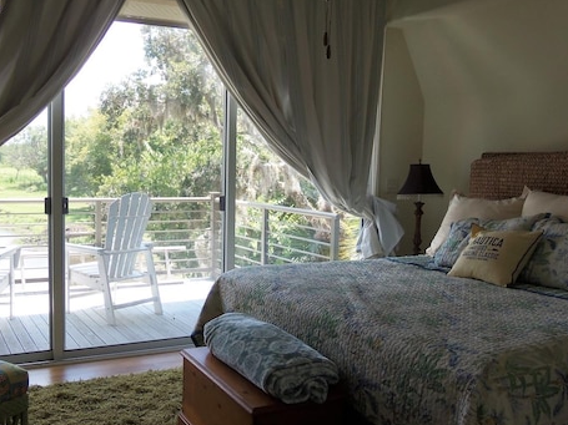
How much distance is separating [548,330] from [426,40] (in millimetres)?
2870

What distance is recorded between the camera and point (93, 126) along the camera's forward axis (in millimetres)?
3666

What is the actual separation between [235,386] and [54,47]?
226cm

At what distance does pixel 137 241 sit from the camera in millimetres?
4125

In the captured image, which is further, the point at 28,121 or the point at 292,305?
the point at 28,121

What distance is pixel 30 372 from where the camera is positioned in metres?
3.38

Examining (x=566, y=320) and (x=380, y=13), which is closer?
(x=566, y=320)

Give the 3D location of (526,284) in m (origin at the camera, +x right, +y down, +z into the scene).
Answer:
(1.18, 0.36, 2.95)

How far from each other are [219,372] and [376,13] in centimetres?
306

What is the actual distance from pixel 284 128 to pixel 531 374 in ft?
8.27

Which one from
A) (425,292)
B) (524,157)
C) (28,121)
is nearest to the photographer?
(425,292)

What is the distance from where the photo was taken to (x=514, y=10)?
3.73 meters

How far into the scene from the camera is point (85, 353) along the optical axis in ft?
12.1

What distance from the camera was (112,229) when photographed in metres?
3.96

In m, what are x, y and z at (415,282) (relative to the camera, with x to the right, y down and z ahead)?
(0.65, 0.35, 2.94)

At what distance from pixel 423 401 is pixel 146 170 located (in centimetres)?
266

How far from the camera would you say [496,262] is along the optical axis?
9.67 ft

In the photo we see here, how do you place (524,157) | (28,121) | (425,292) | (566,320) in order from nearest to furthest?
(566,320) → (425,292) → (28,121) → (524,157)

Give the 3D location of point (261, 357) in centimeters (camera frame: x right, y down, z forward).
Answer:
(-8, 53, 215)

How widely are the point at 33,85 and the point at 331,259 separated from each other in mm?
2570

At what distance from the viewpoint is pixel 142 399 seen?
3.01m

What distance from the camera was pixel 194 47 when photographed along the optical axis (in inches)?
156
